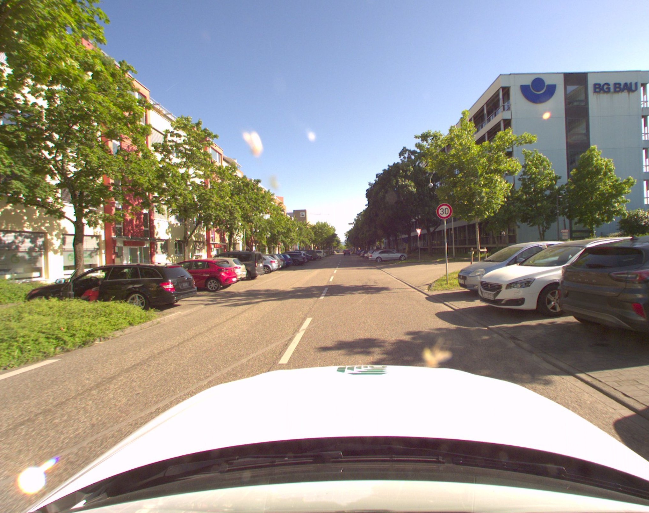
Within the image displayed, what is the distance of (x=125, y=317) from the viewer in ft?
25.2

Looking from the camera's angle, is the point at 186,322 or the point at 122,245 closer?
the point at 186,322

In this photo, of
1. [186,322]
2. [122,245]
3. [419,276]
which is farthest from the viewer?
[122,245]

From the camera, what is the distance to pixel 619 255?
408 cm

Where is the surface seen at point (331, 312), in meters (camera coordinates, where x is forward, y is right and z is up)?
(7.98, 0.24, -1.40)

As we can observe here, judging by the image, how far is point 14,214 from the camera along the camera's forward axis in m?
18.0

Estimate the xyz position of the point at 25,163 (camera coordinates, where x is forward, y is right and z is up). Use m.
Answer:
(14.27, -12.29, 3.86)

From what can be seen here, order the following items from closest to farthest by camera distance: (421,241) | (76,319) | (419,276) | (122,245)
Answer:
(76,319) < (419,276) < (122,245) < (421,241)

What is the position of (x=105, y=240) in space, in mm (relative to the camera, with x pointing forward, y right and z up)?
(23929, -15387, 1192)

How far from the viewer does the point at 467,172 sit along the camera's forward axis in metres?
11.7

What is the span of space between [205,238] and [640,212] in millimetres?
45602

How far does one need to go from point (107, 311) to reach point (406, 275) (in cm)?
1386

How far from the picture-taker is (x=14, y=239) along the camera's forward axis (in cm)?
1819

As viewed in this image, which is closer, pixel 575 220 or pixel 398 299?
pixel 398 299

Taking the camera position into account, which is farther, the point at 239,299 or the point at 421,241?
the point at 421,241

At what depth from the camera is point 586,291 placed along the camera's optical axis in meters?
4.34

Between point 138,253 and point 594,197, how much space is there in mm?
39908

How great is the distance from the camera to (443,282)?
1175 centimetres

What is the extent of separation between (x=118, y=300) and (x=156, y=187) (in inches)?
496

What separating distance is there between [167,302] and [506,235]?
1314 inches

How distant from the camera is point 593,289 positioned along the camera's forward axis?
4268 mm

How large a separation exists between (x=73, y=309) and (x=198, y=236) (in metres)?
32.0

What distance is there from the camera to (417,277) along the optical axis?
15626mm
